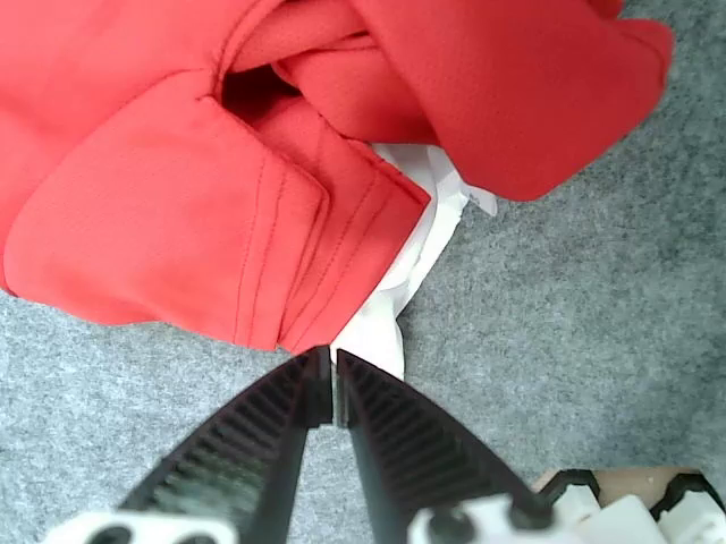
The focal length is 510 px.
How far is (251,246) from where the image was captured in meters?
0.157

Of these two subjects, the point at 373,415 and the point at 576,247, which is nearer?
the point at 373,415

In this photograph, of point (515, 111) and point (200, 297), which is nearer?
point (515, 111)

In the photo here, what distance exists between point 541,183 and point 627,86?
0.097 feet

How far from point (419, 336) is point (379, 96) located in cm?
12.5

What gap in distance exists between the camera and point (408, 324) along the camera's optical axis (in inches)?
8.84

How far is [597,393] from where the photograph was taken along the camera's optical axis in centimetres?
23.1

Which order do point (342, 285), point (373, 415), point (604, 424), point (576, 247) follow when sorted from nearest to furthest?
point (373, 415) < point (342, 285) < point (576, 247) < point (604, 424)

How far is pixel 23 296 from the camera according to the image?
0.635 feet

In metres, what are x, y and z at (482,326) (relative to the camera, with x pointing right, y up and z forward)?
(0.053, -0.023, 0.223)

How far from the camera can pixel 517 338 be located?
0.224 metres

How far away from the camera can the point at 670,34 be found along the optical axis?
137mm

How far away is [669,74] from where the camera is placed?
187 millimetres

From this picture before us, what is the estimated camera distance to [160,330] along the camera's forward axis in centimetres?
23.2

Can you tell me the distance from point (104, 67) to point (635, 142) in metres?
0.182

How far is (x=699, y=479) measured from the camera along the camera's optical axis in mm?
244

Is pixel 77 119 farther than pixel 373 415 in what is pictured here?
Yes

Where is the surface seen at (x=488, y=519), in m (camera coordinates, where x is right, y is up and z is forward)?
(0.018, -0.035, 0.073)

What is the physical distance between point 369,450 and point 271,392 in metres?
0.027

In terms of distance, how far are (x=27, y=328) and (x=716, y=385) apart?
1.021 ft

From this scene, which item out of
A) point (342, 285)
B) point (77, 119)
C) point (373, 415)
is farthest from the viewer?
point (342, 285)

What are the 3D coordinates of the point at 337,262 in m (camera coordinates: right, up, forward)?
(-0.008, 0.004, 0.168)

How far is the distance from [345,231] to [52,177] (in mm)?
89
